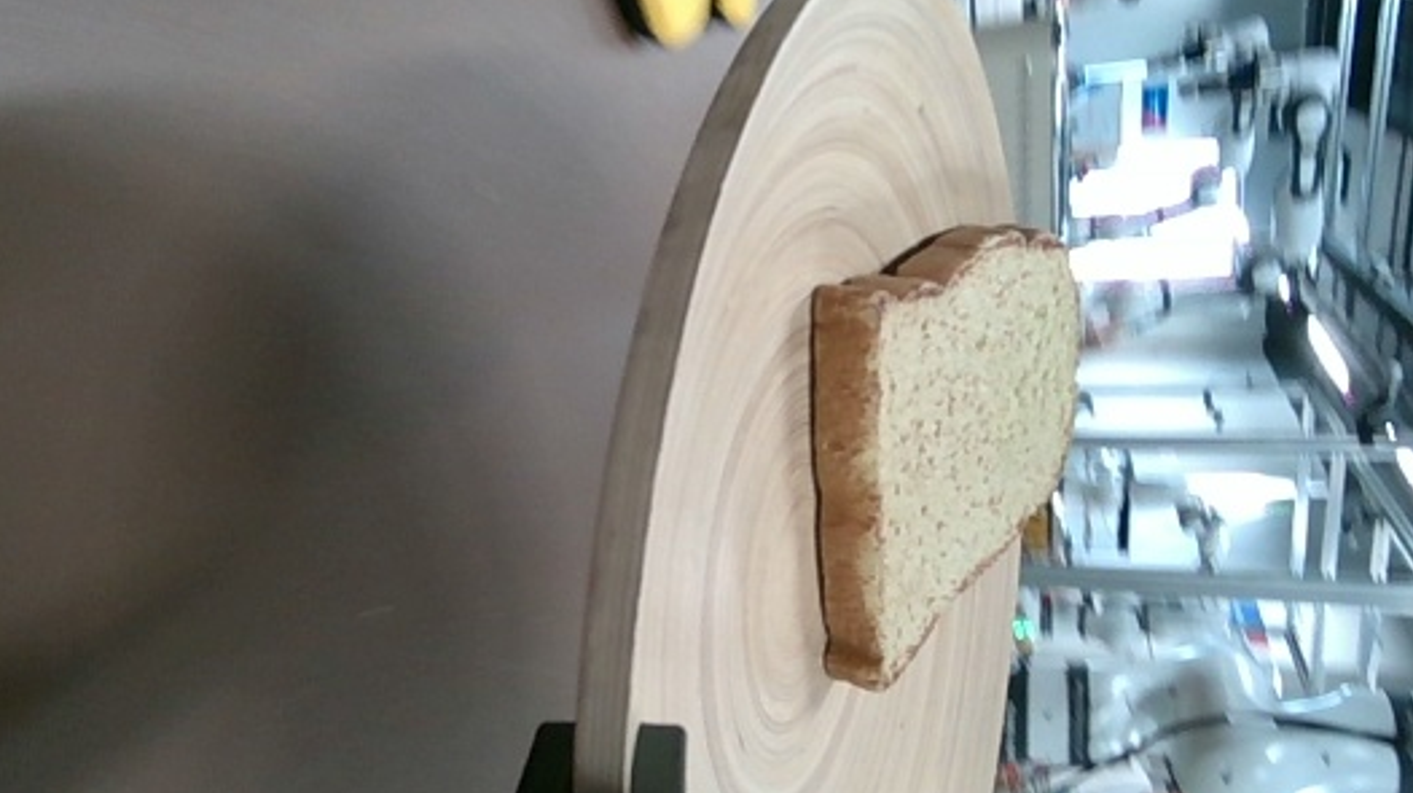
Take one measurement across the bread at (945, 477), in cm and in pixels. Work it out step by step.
True span ≈ 11.2 cm
Edges: (945, 235), (945, 608)
Apparent span = 608 - 235 = 373 px
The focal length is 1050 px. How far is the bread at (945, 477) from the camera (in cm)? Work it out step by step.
Depth = focal length * true span / apparent span = 1050 * 11.2 / 373 = 31.5 cm
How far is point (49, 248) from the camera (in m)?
0.198
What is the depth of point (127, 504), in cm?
21.5
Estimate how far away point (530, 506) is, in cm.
37.9
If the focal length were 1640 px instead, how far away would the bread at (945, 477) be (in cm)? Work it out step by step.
Depth = focal length * true span / apparent span = 1640 * 11.2 / 373 = 49.2 cm
